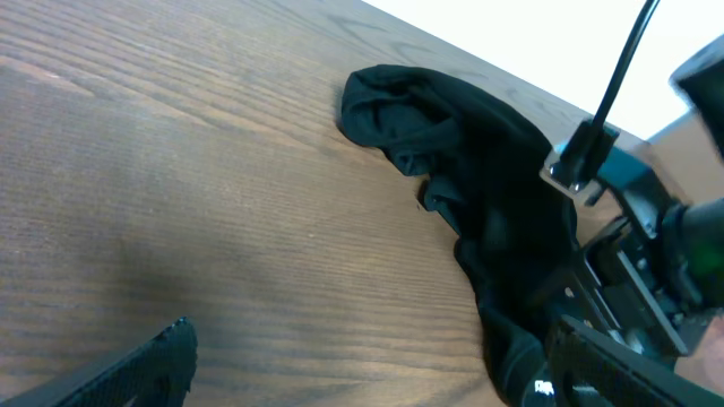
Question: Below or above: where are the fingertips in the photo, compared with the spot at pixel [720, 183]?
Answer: Below

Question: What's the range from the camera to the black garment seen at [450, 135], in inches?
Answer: About 13.7 inches

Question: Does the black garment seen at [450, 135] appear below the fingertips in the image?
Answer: No

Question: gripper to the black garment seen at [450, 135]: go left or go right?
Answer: Right

